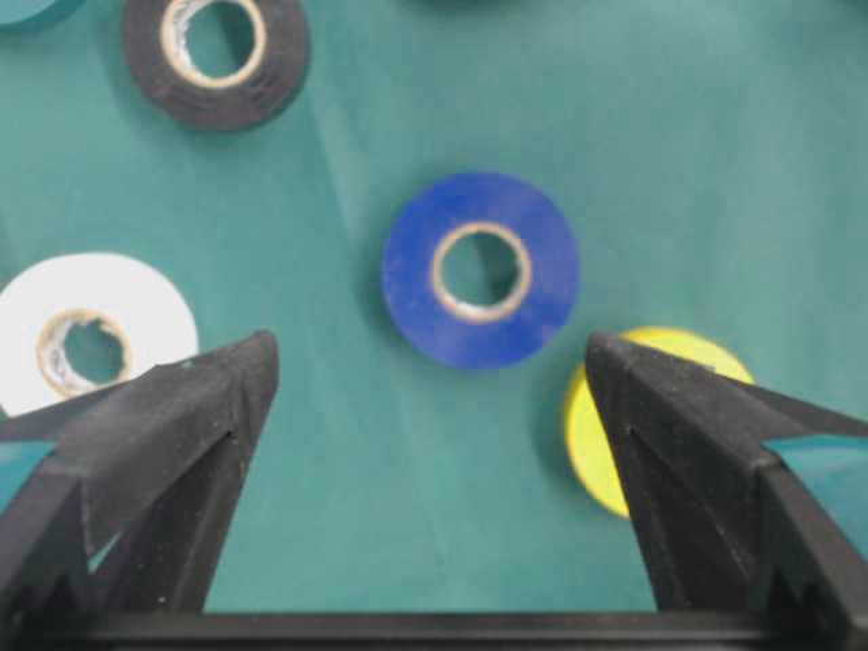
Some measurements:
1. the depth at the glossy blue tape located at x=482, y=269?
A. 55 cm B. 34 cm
B
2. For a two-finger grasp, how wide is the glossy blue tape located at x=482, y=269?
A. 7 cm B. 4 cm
A
